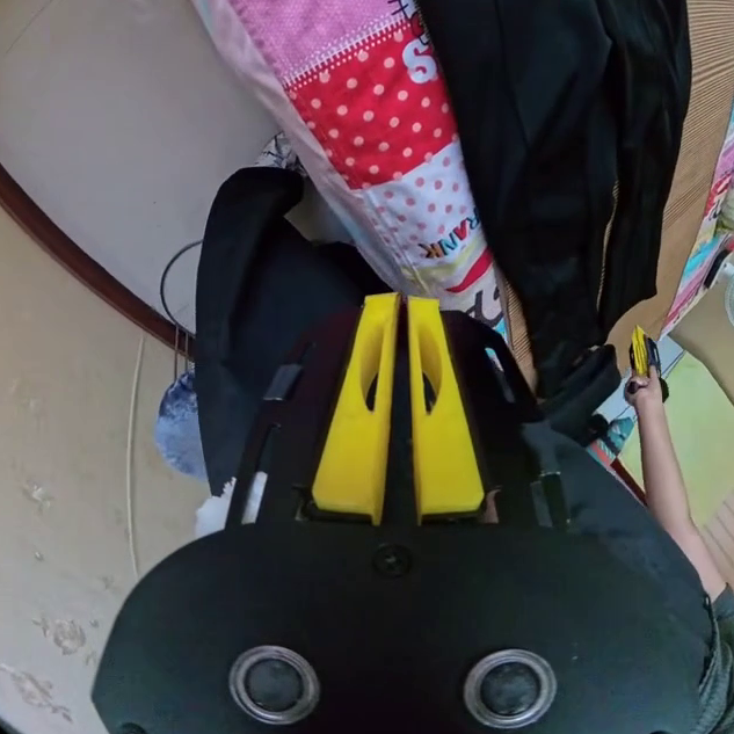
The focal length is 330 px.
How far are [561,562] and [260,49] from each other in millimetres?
353

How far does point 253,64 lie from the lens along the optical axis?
208 millimetres

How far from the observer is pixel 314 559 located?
5.5cm

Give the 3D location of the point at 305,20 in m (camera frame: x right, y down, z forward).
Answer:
(-0.061, -0.265, 0.161)

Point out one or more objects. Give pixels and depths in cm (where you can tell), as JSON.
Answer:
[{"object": "black pants", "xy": [530, 28], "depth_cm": 17.5}, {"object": "brown striped mat", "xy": [704, 5]}]

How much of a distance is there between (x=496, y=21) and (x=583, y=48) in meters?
0.116

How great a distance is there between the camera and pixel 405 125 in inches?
9.69

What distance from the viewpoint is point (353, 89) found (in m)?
0.216

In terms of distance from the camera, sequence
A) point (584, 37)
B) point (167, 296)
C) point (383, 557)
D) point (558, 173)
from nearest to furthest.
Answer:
point (383, 557)
point (584, 37)
point (558, 173)
point (167, 296)

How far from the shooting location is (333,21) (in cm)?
16.5

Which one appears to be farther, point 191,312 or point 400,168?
point 191,312

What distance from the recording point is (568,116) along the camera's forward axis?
255mm

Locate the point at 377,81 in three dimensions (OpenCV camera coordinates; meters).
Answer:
(0.002, -0.241, 0.212)

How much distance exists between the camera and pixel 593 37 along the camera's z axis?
0.550ft

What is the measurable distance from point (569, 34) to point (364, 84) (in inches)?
9.25

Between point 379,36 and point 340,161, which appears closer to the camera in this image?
point 379,36

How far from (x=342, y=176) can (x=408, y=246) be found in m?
0.115

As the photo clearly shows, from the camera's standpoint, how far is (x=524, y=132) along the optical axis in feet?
0.866
